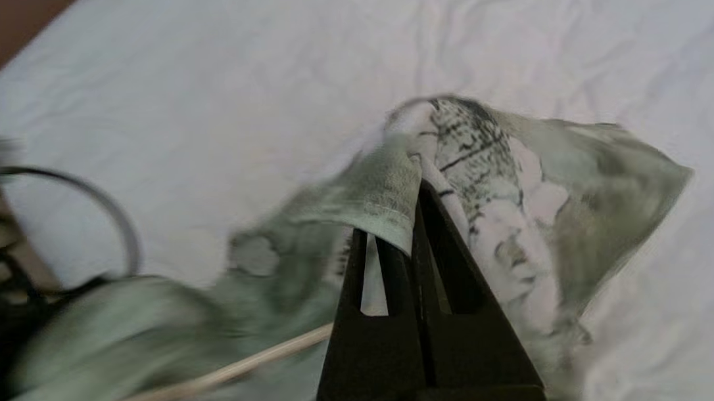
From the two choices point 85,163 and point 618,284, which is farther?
point 85,163

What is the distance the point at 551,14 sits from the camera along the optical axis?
22.80 inches

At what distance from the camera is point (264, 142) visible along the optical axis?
62.1 cm

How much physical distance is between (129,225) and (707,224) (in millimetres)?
742

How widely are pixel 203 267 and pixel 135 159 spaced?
217mm

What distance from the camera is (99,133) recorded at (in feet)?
2.25

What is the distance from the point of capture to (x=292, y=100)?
0.63 meters

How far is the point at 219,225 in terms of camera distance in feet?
1.95

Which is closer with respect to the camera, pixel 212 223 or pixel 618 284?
pixel 618 284

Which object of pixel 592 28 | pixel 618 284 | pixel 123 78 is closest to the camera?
pixel 618 284

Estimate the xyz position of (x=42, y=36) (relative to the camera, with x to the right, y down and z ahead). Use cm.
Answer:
(-57.9, -30.3, 78.1)

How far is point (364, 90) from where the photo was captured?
612 mm

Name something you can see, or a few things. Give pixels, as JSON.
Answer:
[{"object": "cloth", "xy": [411, 188]}, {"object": "shirt", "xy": [534, 193]}]

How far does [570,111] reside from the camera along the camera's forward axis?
0.54 m

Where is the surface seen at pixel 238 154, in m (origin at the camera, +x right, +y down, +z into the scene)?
(-0.174, -0.068, 0.624)

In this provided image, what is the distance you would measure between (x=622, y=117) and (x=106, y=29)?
84.1 centimetres

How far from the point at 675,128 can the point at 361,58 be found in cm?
42.2

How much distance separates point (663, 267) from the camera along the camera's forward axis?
43.1 cm
